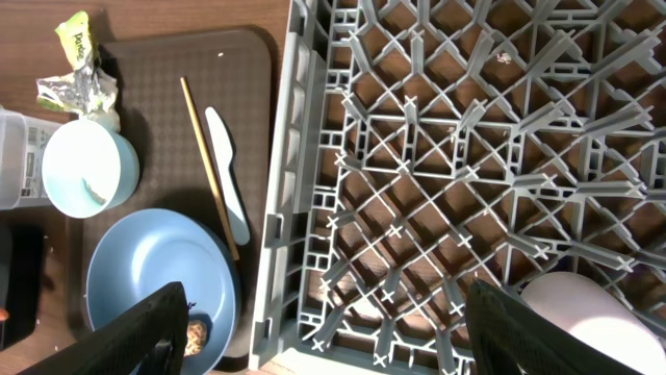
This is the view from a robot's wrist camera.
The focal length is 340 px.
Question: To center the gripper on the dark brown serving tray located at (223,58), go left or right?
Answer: Should be left.

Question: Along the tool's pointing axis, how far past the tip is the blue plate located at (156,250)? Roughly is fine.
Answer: 29 centimeters ahead.

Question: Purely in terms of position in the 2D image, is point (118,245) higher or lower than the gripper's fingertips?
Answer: Point (118,245) is higher in the 2D image.

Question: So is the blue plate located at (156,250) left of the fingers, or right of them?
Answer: That's left.

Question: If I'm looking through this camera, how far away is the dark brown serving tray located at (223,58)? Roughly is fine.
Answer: 42 centimeters, roughly.

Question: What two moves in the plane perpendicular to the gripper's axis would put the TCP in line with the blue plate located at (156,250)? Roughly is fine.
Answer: You'd move 22 centimeters to the left and 18 centimeters down.

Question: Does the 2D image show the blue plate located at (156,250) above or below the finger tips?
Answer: In the 2D image, the blue plate located at (156,250) is above the finger tips.

